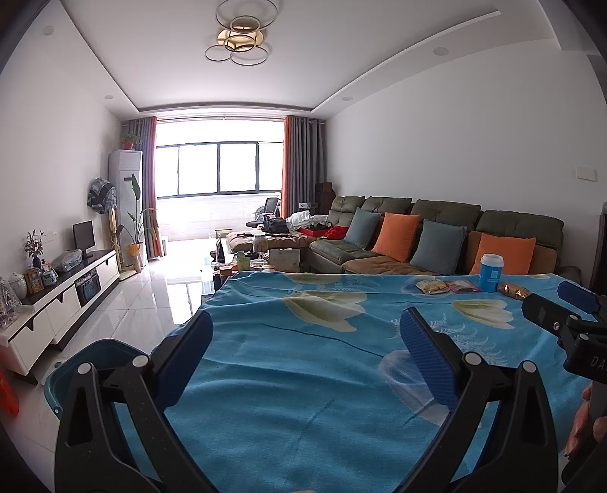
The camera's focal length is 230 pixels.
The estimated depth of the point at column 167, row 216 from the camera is 3.94 m.
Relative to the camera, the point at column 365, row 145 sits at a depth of 2.88 m.
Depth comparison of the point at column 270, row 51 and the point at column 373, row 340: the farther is the point at column 270, row 51.
